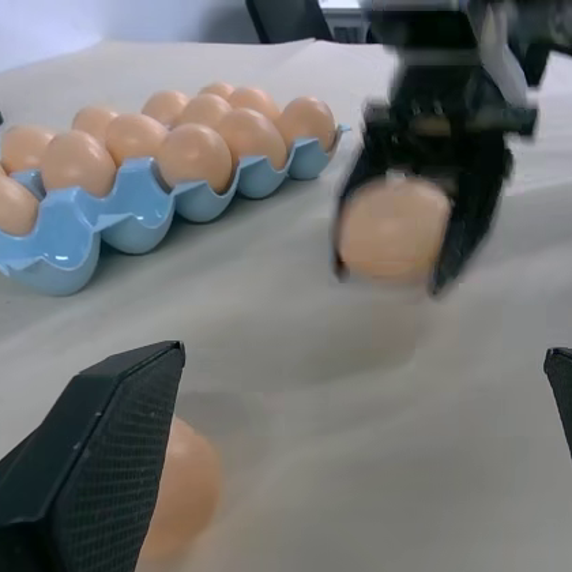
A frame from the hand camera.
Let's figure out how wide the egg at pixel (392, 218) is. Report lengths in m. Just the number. 0.038
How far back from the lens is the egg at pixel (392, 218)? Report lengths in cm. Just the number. 19.6
